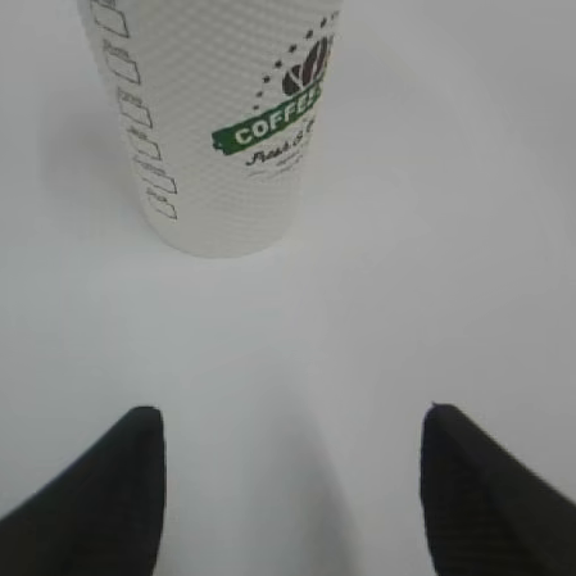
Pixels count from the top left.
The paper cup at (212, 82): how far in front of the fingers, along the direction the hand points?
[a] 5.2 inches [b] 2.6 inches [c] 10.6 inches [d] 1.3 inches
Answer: b
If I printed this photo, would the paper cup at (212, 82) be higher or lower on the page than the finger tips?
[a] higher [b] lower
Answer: a
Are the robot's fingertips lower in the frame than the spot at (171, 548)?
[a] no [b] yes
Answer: a
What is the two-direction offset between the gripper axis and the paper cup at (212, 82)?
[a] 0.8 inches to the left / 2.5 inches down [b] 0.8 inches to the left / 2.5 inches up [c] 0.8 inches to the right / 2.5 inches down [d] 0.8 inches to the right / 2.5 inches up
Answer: b
